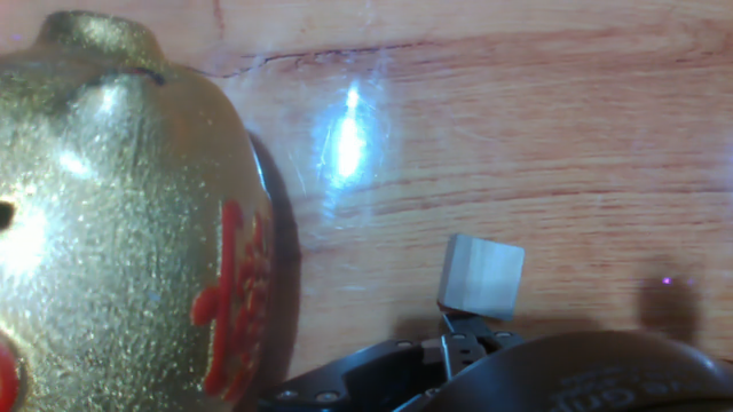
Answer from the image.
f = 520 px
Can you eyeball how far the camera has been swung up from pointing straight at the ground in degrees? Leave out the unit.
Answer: 3
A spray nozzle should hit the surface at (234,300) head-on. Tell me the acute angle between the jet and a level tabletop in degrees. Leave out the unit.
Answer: 16
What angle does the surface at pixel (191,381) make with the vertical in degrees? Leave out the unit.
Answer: 36
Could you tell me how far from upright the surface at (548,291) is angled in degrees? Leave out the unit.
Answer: 90
